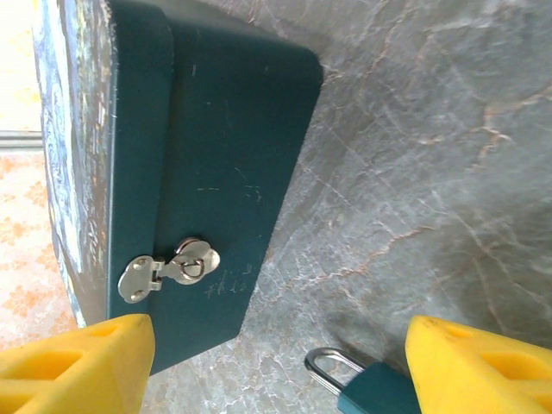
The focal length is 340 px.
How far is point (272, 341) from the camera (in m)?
0.18
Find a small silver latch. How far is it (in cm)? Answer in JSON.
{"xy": [194, 260], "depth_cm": 13.5}
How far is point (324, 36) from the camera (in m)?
0.12
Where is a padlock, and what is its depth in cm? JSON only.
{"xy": [380, 390], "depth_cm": 11.1}
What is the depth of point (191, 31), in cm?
9.2
